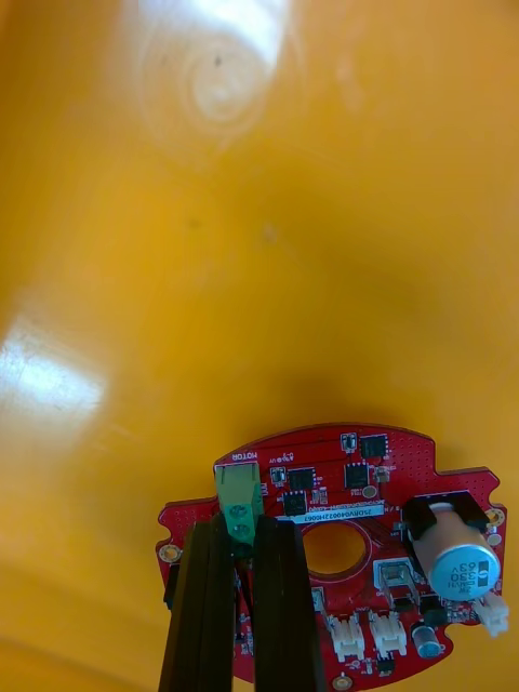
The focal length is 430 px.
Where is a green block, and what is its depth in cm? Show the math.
Position in the image: (239, 497)
Edges: (235, 463), (245, 543)
Span in the image = √((245 - 235)² + (543 - 463)²) = 81 px
Actual span ≈ 1.9 cm
Distance from the camera = focal length · actual span / span in the image = 430 · 1.9 / 81 = 10.1 cm
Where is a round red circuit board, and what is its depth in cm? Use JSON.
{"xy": [358, 503], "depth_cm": 11.2}
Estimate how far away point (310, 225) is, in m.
0.102
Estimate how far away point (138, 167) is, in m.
0.099
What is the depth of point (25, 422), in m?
0.126
